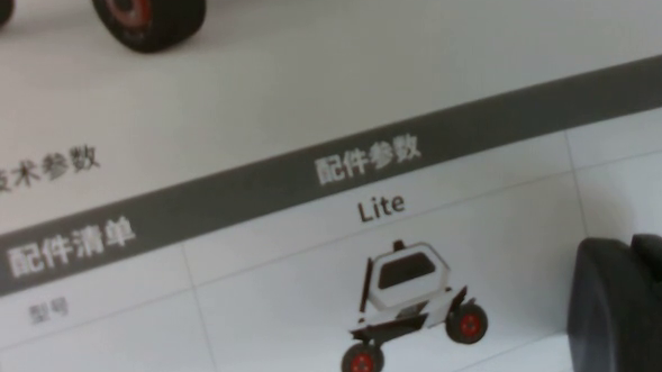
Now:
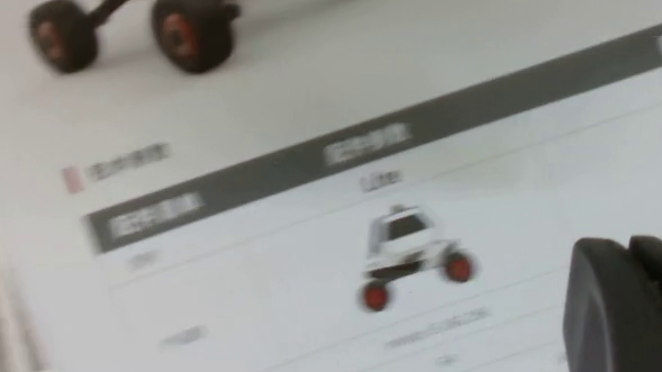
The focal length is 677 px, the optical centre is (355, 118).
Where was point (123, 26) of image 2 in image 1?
out of view
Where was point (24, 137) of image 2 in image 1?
out of view
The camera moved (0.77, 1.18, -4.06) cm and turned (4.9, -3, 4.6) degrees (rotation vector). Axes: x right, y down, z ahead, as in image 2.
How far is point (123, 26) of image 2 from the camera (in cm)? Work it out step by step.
Same point in image 1: out of view, so can't triangulate
Estimated depth ~ 15.7 cm
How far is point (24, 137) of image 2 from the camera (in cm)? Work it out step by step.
Same point in image 1: out of view, so can't triangulate
Estimated depth ~ 15.6 cm
